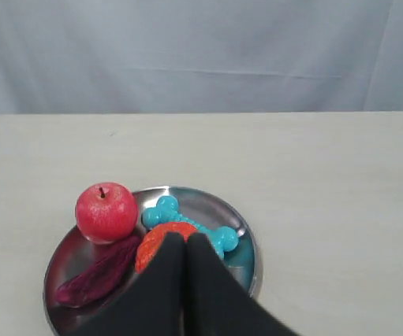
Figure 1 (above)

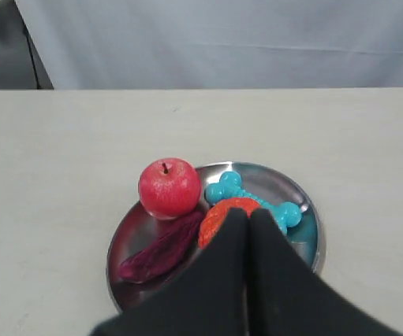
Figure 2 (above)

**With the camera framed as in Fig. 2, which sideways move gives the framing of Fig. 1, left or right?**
right

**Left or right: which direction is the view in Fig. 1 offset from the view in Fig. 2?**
right

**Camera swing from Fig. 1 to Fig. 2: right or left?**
left

